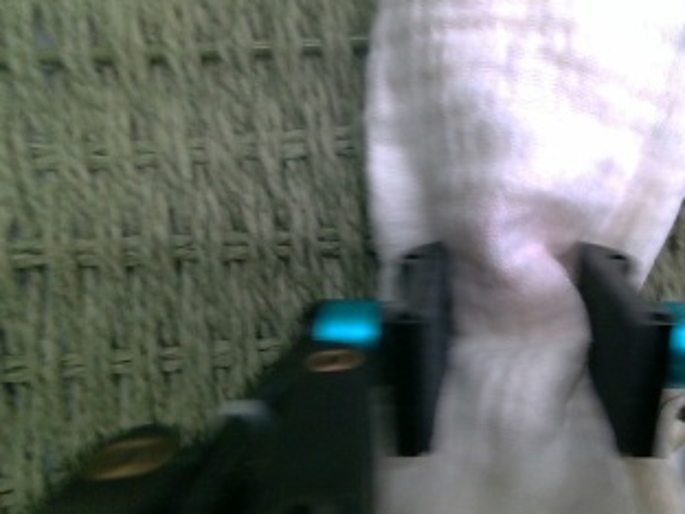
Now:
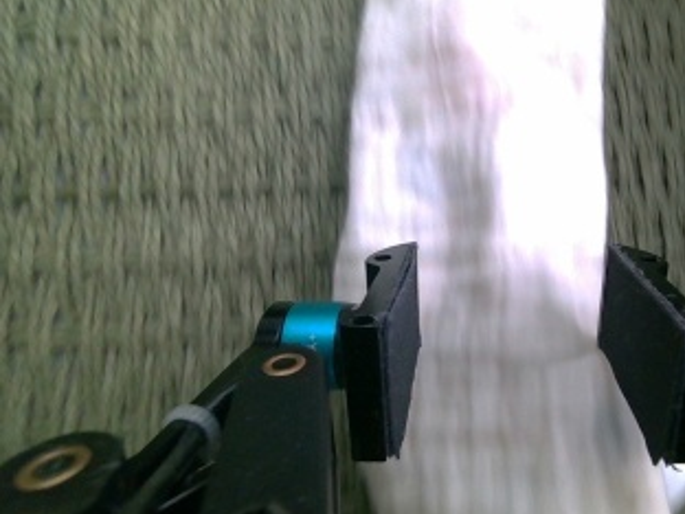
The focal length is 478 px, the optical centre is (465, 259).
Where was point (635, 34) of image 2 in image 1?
out of view
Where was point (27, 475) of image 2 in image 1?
on the gripper
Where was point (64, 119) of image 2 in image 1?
out of view
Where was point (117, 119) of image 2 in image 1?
out of view
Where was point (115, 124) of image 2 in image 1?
out of view
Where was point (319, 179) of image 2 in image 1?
[335, 39]
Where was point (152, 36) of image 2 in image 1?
out of view
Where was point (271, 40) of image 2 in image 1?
out of view
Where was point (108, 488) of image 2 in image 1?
on the gripper
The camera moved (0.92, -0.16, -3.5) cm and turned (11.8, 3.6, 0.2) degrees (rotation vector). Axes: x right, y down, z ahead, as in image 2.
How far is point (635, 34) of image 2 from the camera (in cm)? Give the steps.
Same point in image 1: out of view, so can't triangulate
Depth ≈ 17.1 cm
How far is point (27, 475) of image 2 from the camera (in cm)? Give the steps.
Same point in image 1: it moves with the camera, so can't triangulate
Depth ≈ 5.0 cm
